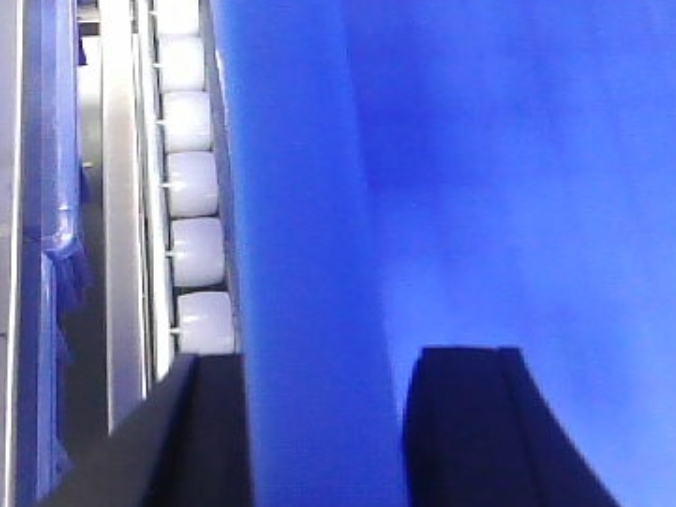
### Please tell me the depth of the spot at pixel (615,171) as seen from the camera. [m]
~0.288 m.

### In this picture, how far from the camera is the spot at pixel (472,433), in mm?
~94 mm.

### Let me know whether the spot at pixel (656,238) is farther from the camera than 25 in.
No.

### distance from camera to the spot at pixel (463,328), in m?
~0.271 m.

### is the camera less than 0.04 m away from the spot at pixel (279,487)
No.

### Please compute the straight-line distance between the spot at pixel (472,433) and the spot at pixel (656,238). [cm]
~20.8 cm.

